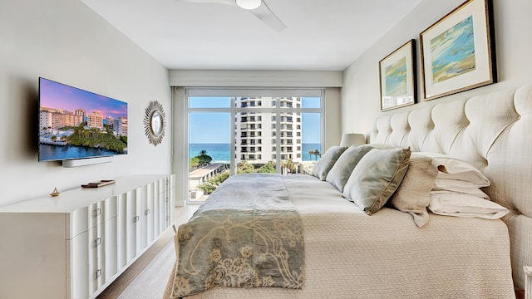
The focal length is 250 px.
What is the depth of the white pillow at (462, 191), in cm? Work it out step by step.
Edge pixels: (433, 189), (489, 196)
Physical size ≈ 30.8 cm
Size in the image = √((489 - 433)² + (196 - 189)²) = 56 px
Depth = focal length · physical size / size in the image = 250 · 30.8 / 56 = 137.5 cm
